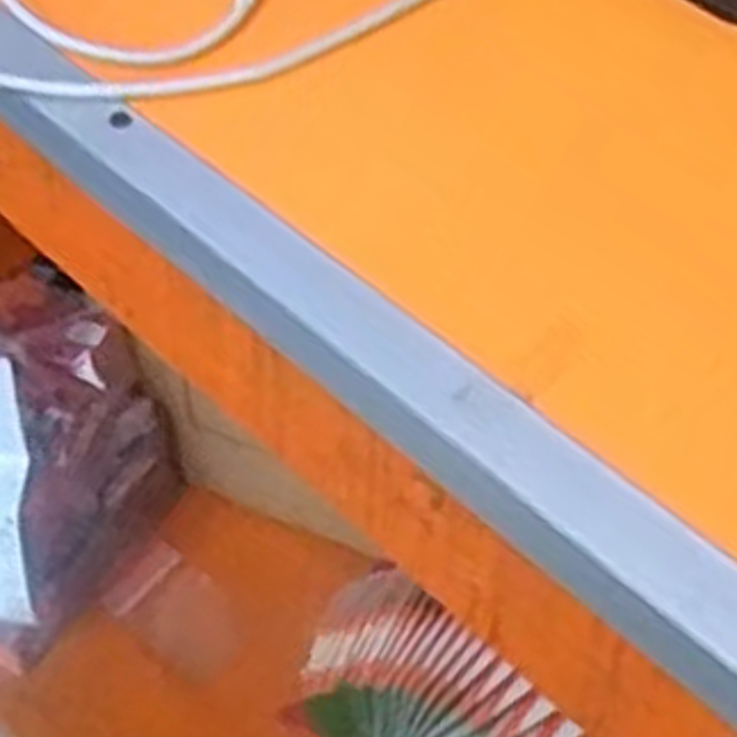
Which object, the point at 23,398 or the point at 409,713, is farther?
the point at 23,398

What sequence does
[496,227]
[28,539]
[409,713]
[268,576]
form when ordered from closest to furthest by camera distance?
[496,227], [409,713], [28,539], [268,576]

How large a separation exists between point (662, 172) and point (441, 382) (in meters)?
0.08

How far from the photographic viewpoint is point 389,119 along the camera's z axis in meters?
0.36

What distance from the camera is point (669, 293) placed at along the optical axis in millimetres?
326

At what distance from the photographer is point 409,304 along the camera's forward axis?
32.2cm

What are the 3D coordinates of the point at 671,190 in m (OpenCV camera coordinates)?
(0.069, -0.041, 0.344)

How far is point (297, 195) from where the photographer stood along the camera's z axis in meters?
0.34

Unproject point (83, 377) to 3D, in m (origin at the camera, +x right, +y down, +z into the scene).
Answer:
(-0.195, 0.006, 0.999)

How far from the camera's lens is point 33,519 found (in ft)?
3.12

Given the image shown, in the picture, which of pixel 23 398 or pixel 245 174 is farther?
pixel 23 398

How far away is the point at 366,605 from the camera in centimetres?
85.3

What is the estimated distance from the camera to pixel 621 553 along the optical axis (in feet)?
0.92

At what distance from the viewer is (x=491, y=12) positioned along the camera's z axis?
0.38 metres

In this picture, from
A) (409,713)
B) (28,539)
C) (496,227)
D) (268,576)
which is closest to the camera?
(496,227)

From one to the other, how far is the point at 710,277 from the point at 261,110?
0.12 meters

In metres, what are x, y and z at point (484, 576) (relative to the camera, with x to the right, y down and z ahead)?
(0.025, 0.045, 0.328)

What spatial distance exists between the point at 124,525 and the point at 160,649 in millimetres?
92

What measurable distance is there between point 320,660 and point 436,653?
107 mm

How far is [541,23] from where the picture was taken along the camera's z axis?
0.38 metres

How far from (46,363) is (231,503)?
7.71 inches

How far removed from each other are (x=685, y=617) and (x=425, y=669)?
531 mm
